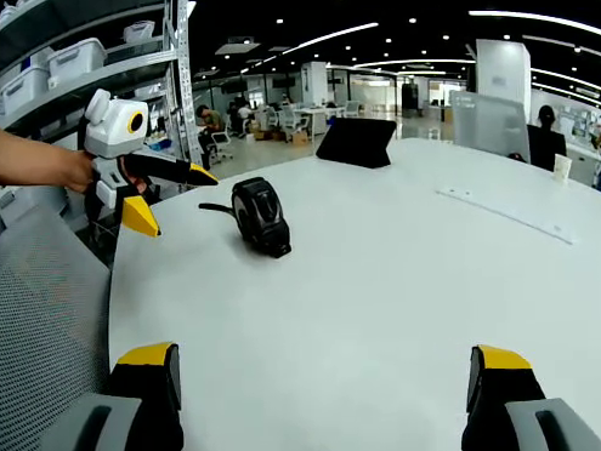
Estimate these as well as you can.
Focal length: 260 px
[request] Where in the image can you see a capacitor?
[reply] I can't find the capacitor in this picture.
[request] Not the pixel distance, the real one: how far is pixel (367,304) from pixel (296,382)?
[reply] About 0.097 m.
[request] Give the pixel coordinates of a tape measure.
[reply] (259,217)
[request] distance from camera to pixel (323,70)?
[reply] About 4.841 m.
